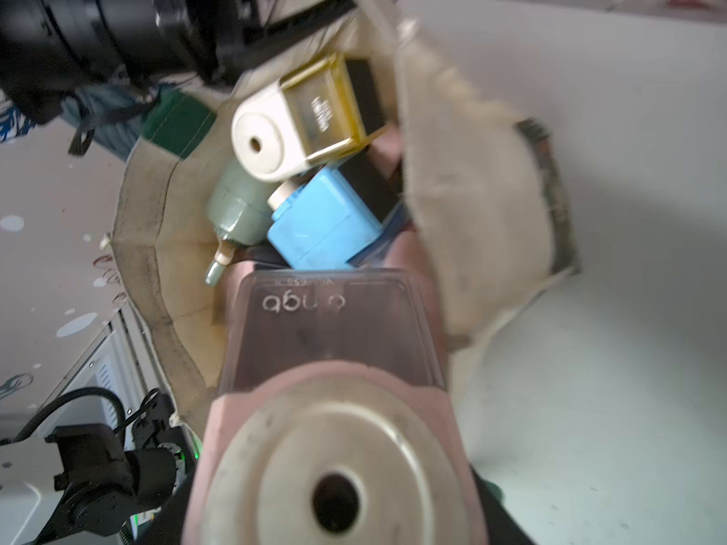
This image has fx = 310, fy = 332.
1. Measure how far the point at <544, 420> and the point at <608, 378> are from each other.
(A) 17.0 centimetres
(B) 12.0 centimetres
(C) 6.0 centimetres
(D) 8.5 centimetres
C
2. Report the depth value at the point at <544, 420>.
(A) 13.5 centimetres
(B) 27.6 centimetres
B
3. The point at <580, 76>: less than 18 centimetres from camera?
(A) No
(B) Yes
A
